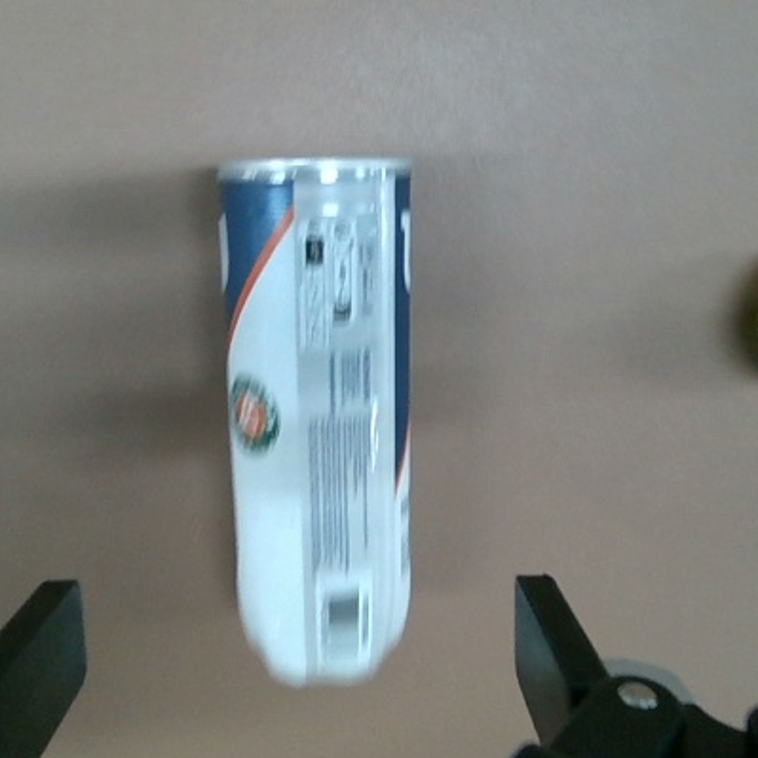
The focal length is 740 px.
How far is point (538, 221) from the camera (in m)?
0.323
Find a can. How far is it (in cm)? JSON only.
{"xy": [316, 228], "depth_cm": 24.2}
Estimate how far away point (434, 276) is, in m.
0.327
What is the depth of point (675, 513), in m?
0.361
